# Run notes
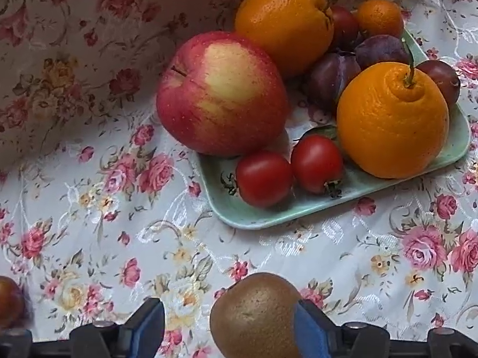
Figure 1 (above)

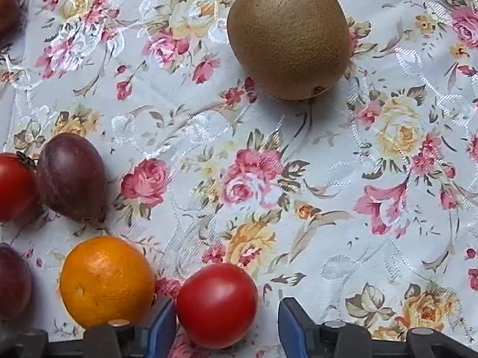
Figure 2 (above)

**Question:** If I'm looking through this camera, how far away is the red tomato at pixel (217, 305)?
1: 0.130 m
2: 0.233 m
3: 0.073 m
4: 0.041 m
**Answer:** 1

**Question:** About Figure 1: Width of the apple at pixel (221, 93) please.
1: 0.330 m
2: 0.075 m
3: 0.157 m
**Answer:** 2

